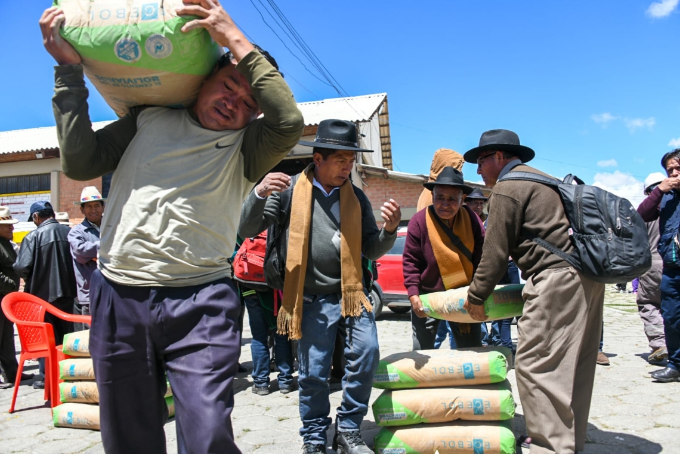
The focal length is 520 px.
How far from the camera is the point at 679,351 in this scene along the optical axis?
499 cm

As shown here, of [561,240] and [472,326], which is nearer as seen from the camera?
[561,240]

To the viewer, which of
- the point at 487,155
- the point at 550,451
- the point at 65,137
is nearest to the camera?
the point at 65,137

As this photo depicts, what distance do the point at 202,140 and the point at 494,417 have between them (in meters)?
2.43

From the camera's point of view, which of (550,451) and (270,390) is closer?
(550,451)

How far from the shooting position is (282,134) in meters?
2.11

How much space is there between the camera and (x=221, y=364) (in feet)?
6.43

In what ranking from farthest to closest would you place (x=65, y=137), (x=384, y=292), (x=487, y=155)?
(x=384, y=292)
(x=487, y=155)
(x=65, y=137)

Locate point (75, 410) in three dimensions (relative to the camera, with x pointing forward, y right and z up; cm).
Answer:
(417, -211, -146)

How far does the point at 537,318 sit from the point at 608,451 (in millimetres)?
1134

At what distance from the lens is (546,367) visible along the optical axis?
2.99 meters

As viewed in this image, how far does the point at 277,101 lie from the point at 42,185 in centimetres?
1485

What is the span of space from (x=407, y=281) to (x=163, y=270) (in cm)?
242

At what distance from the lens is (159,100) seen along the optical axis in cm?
216

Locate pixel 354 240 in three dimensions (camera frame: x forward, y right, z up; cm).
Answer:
(335, 9, -9)

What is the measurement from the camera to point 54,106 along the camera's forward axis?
199cm

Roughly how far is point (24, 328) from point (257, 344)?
6.92 ft

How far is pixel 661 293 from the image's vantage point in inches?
202

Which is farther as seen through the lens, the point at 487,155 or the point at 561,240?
the point at 487,155

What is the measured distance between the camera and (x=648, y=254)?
2.95 m

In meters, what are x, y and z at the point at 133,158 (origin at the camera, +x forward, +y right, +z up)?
(2.12, -0.84, 0.28)

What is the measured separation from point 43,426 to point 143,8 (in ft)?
12.5

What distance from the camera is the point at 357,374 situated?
10.6ft
